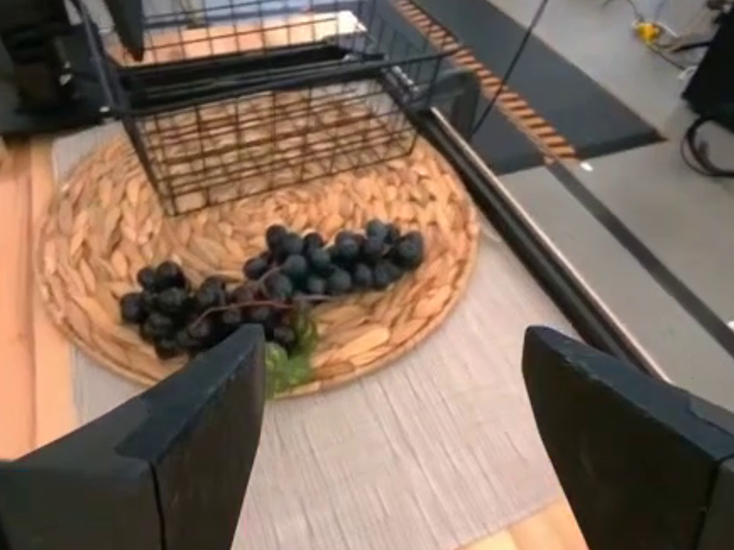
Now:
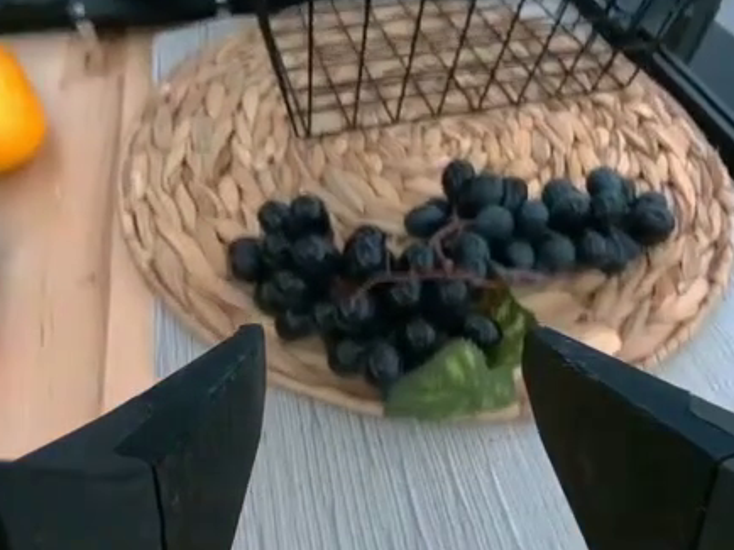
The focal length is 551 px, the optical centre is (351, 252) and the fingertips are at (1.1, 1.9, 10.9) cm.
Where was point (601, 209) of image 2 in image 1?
[368, 248]
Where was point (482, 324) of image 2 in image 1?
[286, 331]
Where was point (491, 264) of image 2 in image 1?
[293, 293]
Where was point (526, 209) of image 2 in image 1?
[315, 254]
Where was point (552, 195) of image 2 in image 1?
[338, 242]
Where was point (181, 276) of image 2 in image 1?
[88, 326]
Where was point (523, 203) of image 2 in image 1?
[316, 250]
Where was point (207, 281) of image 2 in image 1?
[106, 327]
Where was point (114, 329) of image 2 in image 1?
[40, 370]
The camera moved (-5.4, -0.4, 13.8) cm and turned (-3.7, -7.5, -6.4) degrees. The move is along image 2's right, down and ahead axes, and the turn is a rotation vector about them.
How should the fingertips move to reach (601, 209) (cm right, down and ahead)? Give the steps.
In image 1: (368, 248)
Lens distortion: small
Without the rotation = (368, 248) rotated by (3.7, 7.5, 6.4) degrees = (443, 218)
Disparity in x = 443 - 601 = -158 px
Pixels from centre = 443 - 351 = 92 px
Depth = (focal length * move right - pixels from centre * move ahead) / disparity = (551 * (-5.4) - 92 * 13.8) / (-158) = (-2975.4 - 1269.6) / (-158) = -4245 / (-158) = 26.9 cm
Right of the camera = (x - centre x) * depth / focal length = (601 - 351) * 26.9 / 551 = 12.2 cm
Down from the camera = (y - centre y) * depth / focal length = (209 - 252) * 26.9 / 551 = -2.1 cm
Offset = (right, down, depth) - fingertips = (12.2, -2.1, 26.9) - (1.1, 1.9, 10.9) = (11.1, -4.0, 16.0) cm
Between the fingers? no
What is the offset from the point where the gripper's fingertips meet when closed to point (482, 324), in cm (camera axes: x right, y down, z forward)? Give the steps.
In image 1: (286, 331)
Lens distortion: small
Without the rotation = (286, 331) rotated by (3.7, 7.5, 6.4) degrees = (352, 291)
Disparity in x = 352 - 482 = -130 px
Pixels from centre = 352 - 351 = 1 px
Depth = (focal length * move right - pixels from centre * move ahead) / disparity = (551 * (-5.4) - 1 * 13.8) / (-130) = (-2975.4 - 13.8) / (-130) = -2989.2 / (-130) = 23.0 cm
Right of the camera = (x - centre x) * depth / focal length = (482 - 351) * 23.0 / 551 = 5.5 cm
Down from the camera = (y - centre y) * depth / focal length = (324 - 252) * 23.0 / 551 = 3.0 cm
Offset = (right, down, depth) - fingertips = (5.5, 3.0, 23.0) - (1.1, 1.9, 10.9) = (4.4, 1.1, 12.1) cm
Between the fingers? no
